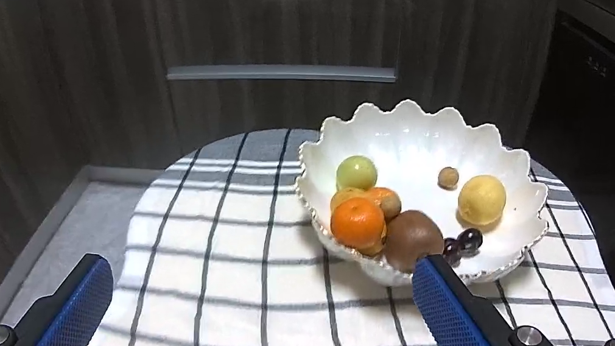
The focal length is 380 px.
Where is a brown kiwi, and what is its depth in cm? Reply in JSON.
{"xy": [413, 241], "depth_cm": 31.7}
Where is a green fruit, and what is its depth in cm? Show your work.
Pixel: (357, 172)
Edges: (336, 173), (377, 172)
Span in pixels = √((377 − 336)² + (173 − 172)²) = 41 px
True span ≈ 4.7 cm
Depth = focal length × true span ÷ span in pixels = 380 × 4.7 ÷ 41 = 43.6 cm
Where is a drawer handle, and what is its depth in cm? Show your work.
Pixel: (282, 74)
Edges: (167, 72), (396, 74)
Span in pixels = √((396 − 167)² + (74 − 72)²) = 229 px
True span ≈ 58.8 cm
Depth = focal length × true span ÷ span in pixels = 380 × 58.8 ÷ 229 = 97.6 cm
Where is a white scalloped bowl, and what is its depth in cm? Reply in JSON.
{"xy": [413, 141], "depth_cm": 47.1}
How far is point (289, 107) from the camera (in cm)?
96.4
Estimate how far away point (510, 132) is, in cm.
89.3
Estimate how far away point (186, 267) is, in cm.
37.1
